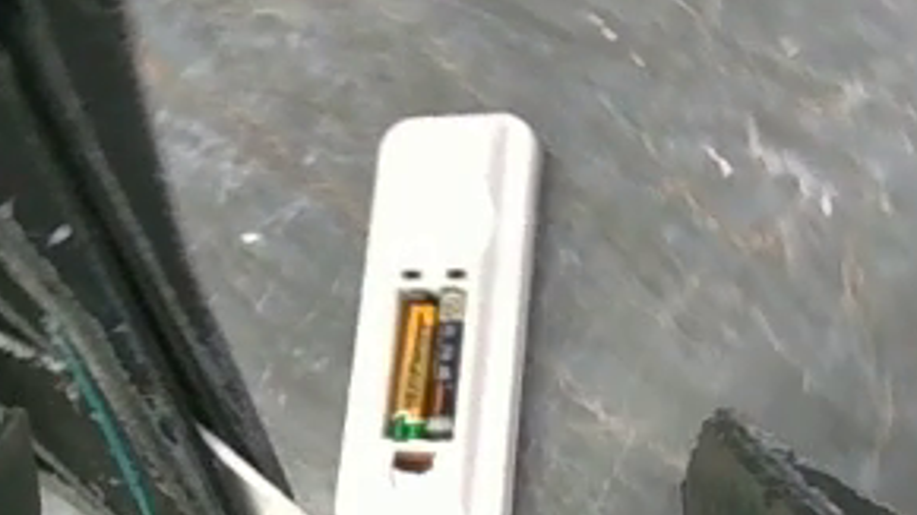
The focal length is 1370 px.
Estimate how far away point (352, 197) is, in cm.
44.0
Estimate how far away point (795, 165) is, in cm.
39.6
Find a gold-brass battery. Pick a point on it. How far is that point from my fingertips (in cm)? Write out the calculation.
Where the fingertips would meet: pixel (361, 433), depth ≈ 15.0 cm
Gold-brass battery: pixel (415, 352), depth ≈ 39.4 cm
Ahead = object depth - fingertip depth = 39.4 - 15.0 = 24.4 cm
Right of the fingertips ≈ 1.3 cm
Down from the fingertips ≈ 0.4 cm
Total distance = √(ahead² + right² + down²) = √(24.4² + 1.3² + 0.4²) = 24.4 cm
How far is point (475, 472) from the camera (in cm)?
37.4
